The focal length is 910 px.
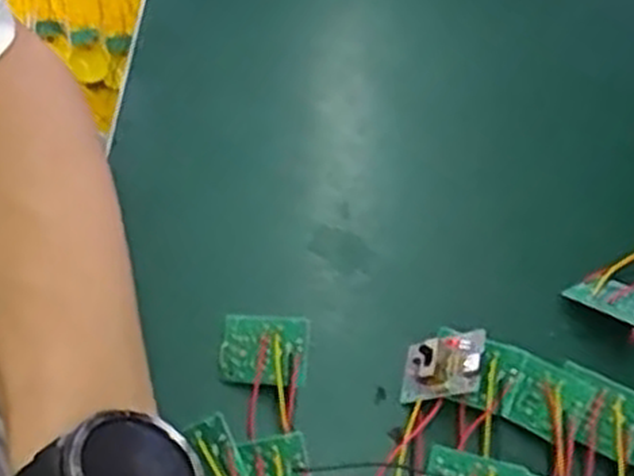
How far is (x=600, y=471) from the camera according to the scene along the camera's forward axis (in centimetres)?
35.0

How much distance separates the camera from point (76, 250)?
1.071 ft

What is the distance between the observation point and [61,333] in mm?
302

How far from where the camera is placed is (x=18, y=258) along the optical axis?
0.319 metres

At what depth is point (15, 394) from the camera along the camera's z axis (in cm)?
28.8

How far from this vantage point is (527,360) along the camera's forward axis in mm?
354

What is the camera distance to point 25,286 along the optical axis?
31.2 centimetres

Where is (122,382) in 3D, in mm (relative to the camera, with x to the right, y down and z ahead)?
(-66, 49, 300)

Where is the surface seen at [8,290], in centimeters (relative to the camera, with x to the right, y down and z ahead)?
(-10.9, 1.8, 31.2)

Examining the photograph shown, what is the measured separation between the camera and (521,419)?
35.4 cm

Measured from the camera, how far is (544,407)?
1.154 feet

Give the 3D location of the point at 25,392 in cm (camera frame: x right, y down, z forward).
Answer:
(-9.5, 5.1, 28.8)
